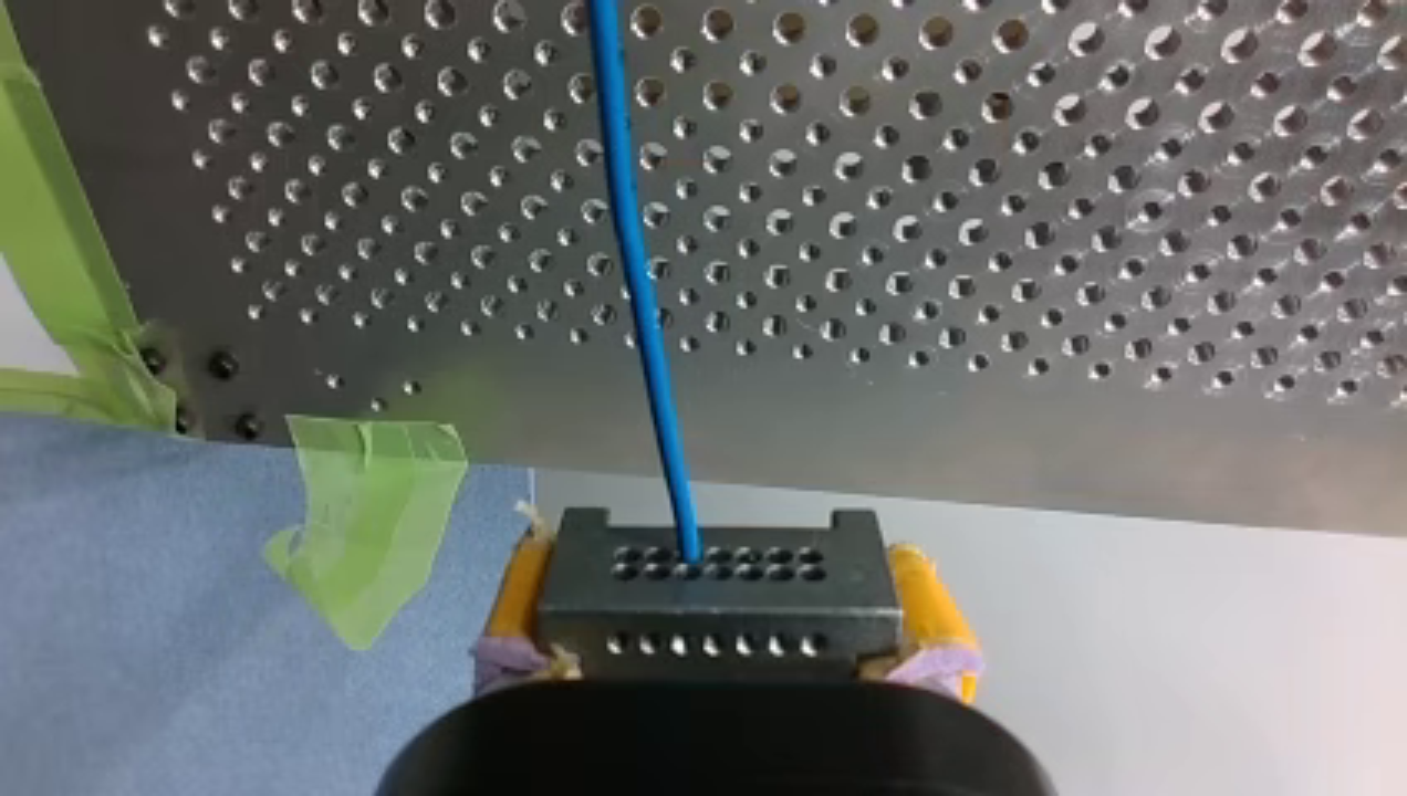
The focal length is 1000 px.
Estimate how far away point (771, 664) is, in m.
0.11
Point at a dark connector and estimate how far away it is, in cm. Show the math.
Position in the image: (715, 615)
Opposite edges: (539, 593), (894, 597)
Size in pixels = √((894 - 539)² + (597 - 593)²) = 355 px
True size ≈ 4.0 cm
Depth = focal length × true size / size in pixels = 1000 × 4.0 / 355 = 11.3 cm
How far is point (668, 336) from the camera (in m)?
0.35
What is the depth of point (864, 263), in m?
0.33
